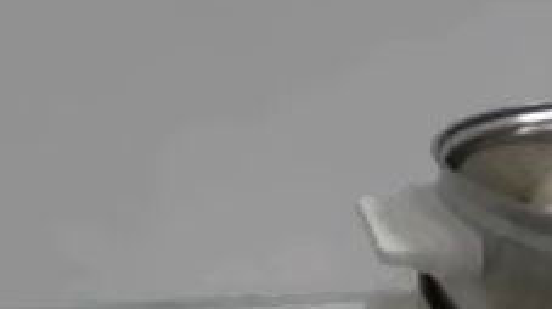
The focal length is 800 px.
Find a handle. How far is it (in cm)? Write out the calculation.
Position in the image: (421, 239)
Edge pixels: (375, 246), (465, 224)
Apparent span = sqrt((465 - 375)**2 + (246 - 224)**2) = 93 px
Actual span ~ 4.1 cm
Depth = focal length * actual span / apparent span = 800 * 4.1 / 93 = 35.3 cm
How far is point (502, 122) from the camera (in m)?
0.475
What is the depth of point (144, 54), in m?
0.688
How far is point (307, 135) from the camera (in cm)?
71.2
